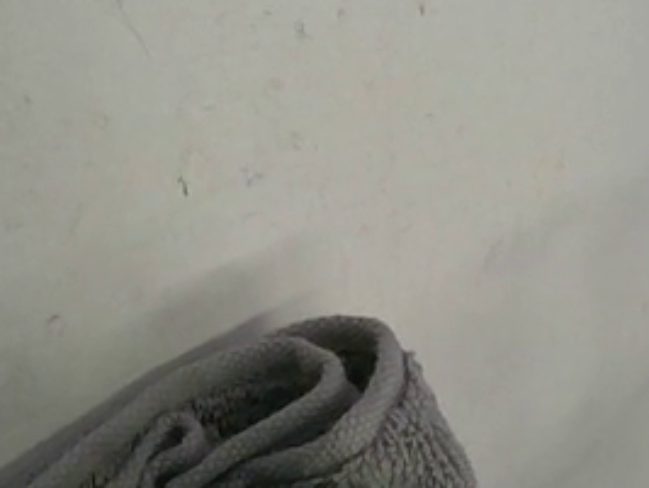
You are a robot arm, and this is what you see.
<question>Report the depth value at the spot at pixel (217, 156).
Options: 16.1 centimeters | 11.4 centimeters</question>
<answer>16.1 centimeters</answer>
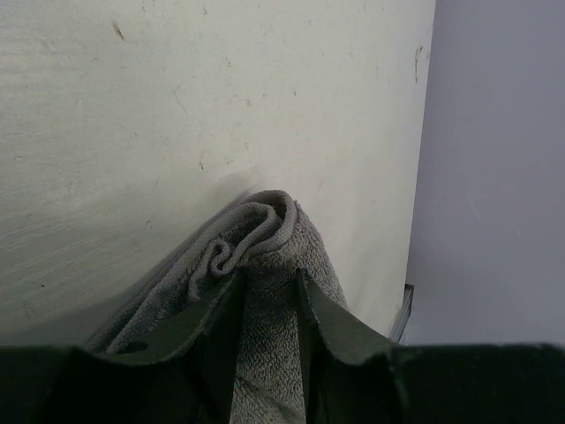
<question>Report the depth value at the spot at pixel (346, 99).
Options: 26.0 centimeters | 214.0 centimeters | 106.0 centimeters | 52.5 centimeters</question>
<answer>26.0 centimeters</answer>
